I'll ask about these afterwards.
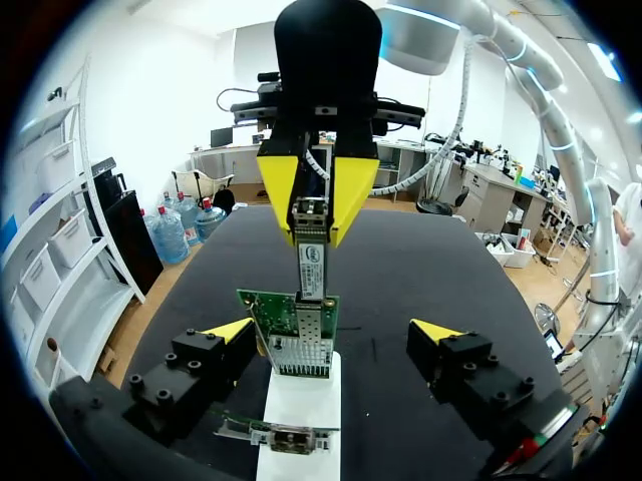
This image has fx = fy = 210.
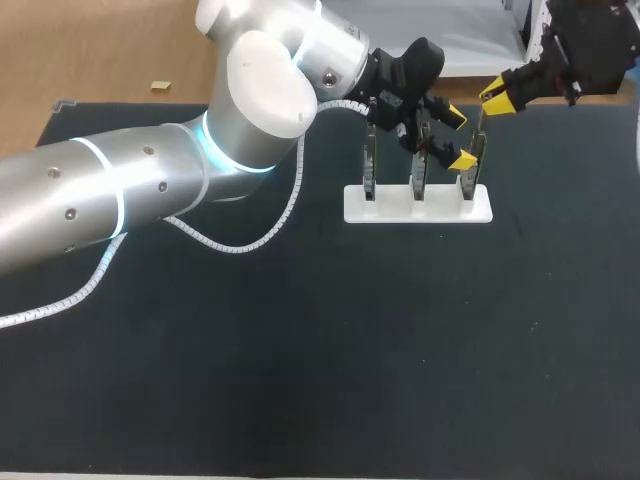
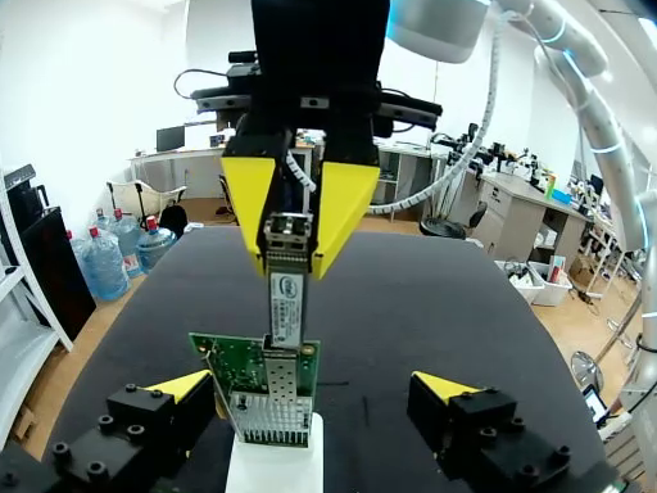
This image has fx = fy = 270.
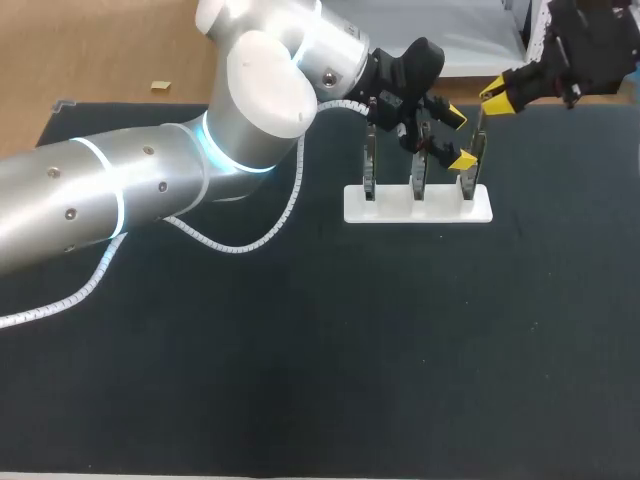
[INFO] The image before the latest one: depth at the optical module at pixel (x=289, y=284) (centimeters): 10.3
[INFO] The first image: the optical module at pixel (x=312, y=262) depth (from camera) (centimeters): 11.0
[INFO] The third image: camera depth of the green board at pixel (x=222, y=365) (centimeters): 12.5
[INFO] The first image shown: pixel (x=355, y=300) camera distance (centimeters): 31.4
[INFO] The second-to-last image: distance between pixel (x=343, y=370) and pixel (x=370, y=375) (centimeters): 3.1
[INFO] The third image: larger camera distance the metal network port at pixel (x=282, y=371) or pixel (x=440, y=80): pixel (x=440, y=80)
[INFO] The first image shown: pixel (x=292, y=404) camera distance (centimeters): 17.7
